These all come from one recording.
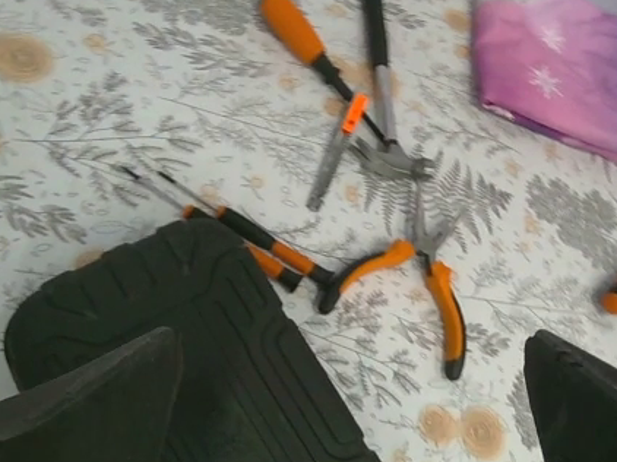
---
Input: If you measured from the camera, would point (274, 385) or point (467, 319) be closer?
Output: point (274, 385)
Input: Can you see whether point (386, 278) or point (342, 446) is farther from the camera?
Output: point (386, 278)
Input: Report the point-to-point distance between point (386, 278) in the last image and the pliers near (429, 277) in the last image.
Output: approx. 3.5 centimeters
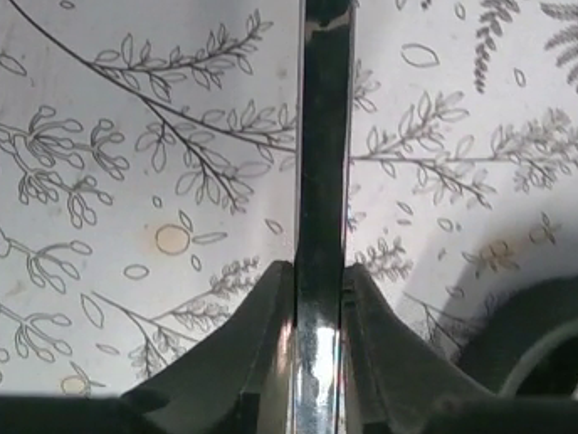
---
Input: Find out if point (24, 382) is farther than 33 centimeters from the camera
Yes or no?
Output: no
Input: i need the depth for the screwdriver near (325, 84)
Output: approx. 12.3 centimeters
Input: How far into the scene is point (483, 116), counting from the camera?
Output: approx. 17.5 centimeters
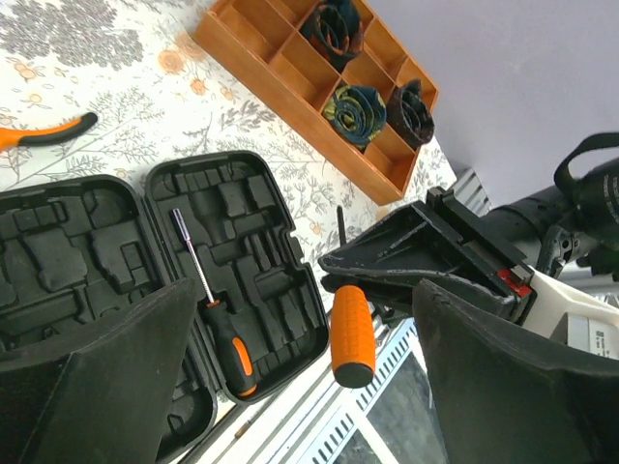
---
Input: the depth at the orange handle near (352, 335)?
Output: approx. 21.0 centimeters
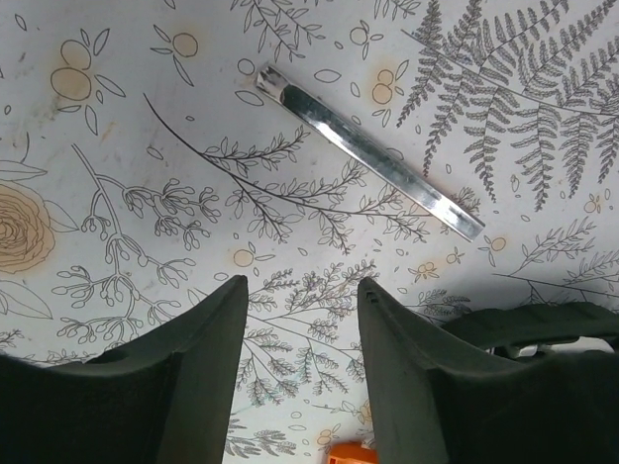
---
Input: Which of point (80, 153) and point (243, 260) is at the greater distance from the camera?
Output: point (243, 260)
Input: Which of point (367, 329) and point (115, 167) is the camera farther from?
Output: point (115, 167)
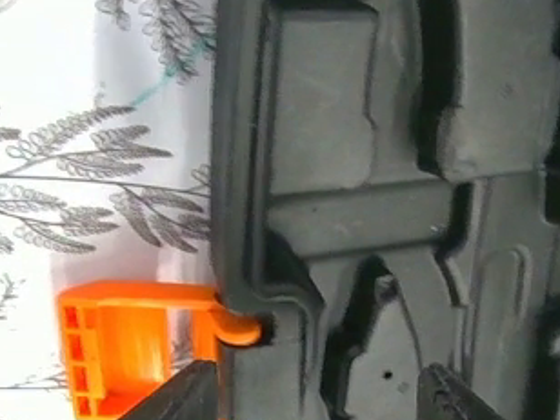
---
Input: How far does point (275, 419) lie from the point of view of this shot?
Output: approx. 16.7 centimeters
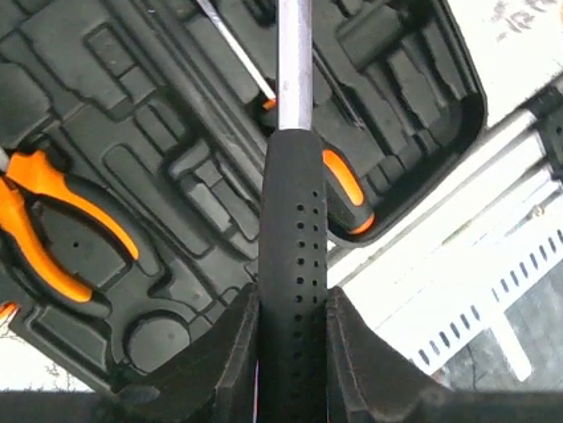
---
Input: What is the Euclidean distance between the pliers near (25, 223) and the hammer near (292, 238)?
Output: approx. 19.0 centimeters
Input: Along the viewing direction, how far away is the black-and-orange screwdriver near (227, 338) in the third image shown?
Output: approx. 36.8 centimeters
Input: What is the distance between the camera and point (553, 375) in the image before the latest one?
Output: approx. 21.5 centimeters
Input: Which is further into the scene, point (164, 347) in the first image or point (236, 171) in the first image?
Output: point (236, 171) in the first image
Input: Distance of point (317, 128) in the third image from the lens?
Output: approx. 49.8 centimeters
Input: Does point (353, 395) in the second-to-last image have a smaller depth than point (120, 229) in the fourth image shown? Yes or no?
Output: no
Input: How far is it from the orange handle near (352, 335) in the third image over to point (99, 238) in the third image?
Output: approx. 24.3 centimeters
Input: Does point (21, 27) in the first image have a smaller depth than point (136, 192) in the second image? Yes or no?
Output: no
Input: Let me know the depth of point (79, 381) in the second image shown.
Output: approx. 19.4 centimeters
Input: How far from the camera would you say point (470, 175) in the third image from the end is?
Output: approx. 18.3 centimeters
